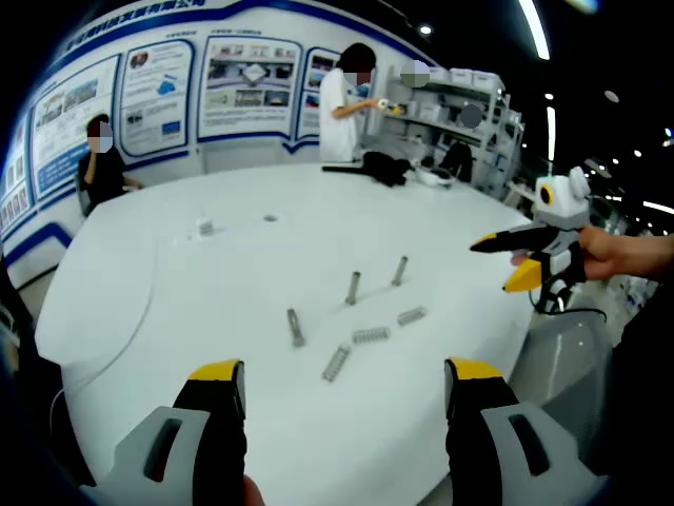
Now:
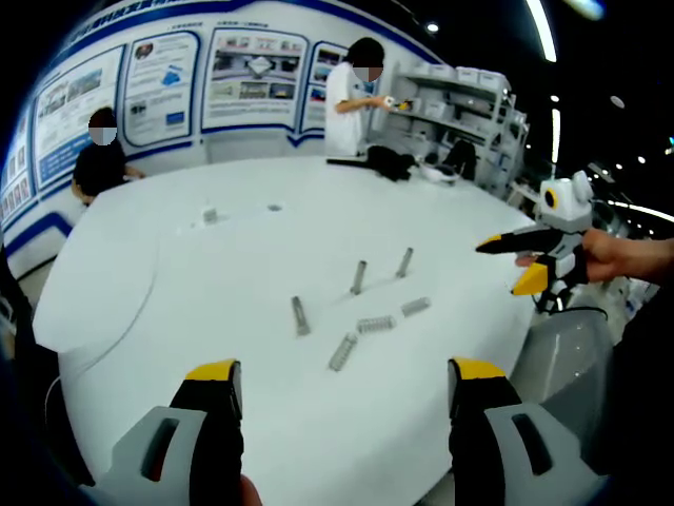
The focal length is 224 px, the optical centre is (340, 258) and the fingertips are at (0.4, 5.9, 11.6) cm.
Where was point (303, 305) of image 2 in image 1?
[298, 317]
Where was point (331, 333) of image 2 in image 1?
[325, 345]
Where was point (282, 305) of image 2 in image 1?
[279, 317]
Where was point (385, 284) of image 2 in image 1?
[381, 292]
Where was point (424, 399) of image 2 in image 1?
[423, 403]
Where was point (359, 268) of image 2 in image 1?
[353, 279]
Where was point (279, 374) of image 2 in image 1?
[276, 385]
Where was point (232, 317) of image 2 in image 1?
[229, 329]
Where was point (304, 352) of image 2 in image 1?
[300, 364]
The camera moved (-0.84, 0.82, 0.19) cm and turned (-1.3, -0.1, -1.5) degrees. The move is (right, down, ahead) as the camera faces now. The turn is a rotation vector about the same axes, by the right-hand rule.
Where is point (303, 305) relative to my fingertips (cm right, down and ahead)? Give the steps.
Match in image 1: (298, 317)
Lens distortion: small
With the camera's turn undone = (298, 317) rotated by (1.3, 0.1, 1.5) degrees = (297, 310)
Disparity in x = 297 - 303 = -6 px, too small to triangulate
Depth ≈ 30.6 cm
Right of the camera ≈ -5.3 cm
Down from the camera ≈ 6.6 cm
From the fingertips = (right, down, depth) - fingertips = (-5.3, 6.6, 30.6) - (0.4, 5.9, 11.6) = (-5.7, 0.7, 19.0) cm
Between the fingers? no
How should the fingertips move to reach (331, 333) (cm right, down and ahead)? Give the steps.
Match in image 1: (325, 345)
Lens distortion: small
With the camera's turn undone = (325, 345) rotated by (1.3, 0.1, 1.5) degrees = (323, 339)
Disparity in x = 323 - 331 = -8 px, too small to triangulate
Depth ≈ 27.5 cm
Right of the camera ≈ -1.2 cm
Down from the camera ≈ 9.6 cm
From the fingertips = (right, down, depth) - fingertips = (-1.2, 9.6, 27.5) - (0.4, 5.9, 11.6) = (-1.6, 3.7, 15.9) cm
Between the fingers? no
